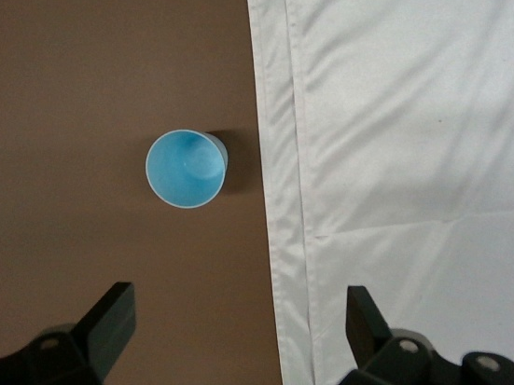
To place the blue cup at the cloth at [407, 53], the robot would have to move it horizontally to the right in the image.
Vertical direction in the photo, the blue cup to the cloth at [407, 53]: up.
